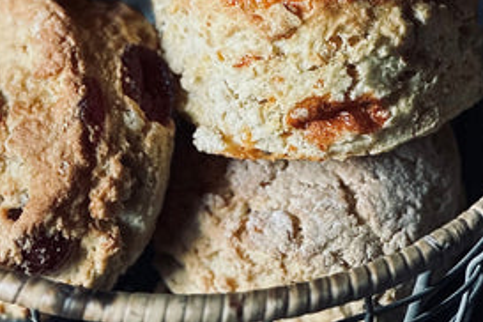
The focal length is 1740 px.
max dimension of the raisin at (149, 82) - 1.6 cm.
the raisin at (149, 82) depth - 34.2 cm.
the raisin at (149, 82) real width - 1.0 cm.
